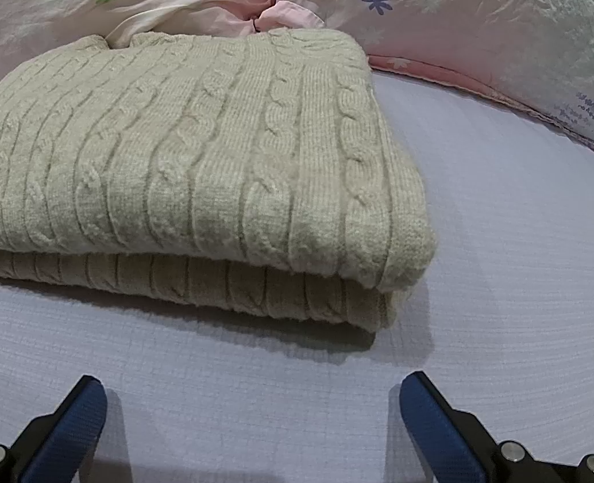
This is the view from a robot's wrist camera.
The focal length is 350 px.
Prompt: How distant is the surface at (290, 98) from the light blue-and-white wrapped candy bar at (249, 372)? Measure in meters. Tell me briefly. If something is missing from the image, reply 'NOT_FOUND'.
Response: NOT_FOUND

Prompt: Please give distance of the surface at (397, 64) from the surface at (378, 307). Measure in meters. Use a full sentence.
Response: The vector from the surface at (397, 64) to the surface at (378, 307) has a length of 0.383 m.

Prompt: Does this frame include the sheet?
Response: yes

